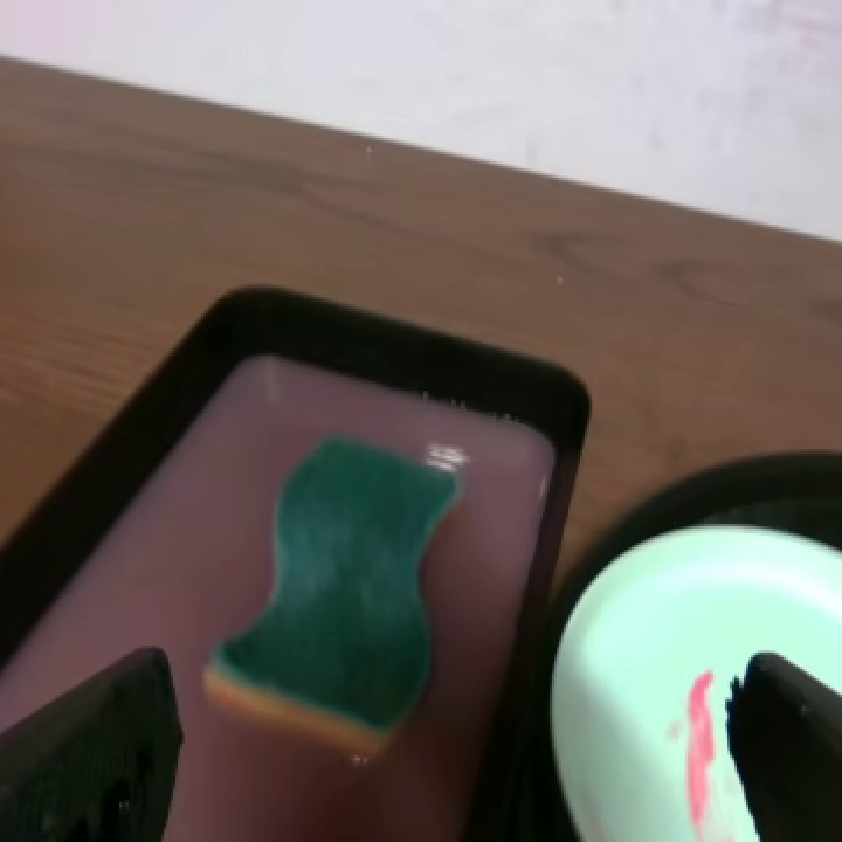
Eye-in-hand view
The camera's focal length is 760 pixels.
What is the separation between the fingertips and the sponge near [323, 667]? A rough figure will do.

That's about 17 centimeters.

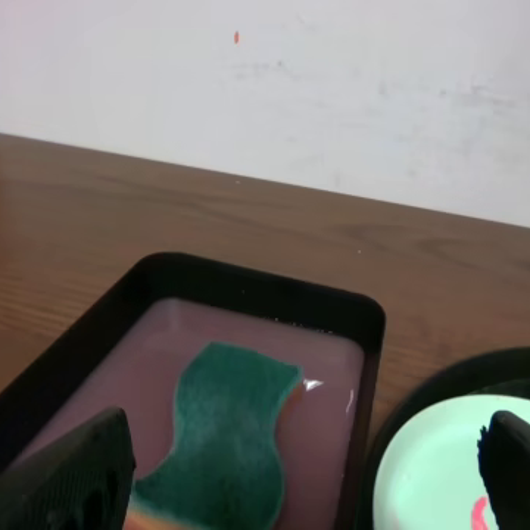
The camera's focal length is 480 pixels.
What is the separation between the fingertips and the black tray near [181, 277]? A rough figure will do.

That's about 30 centimeters.

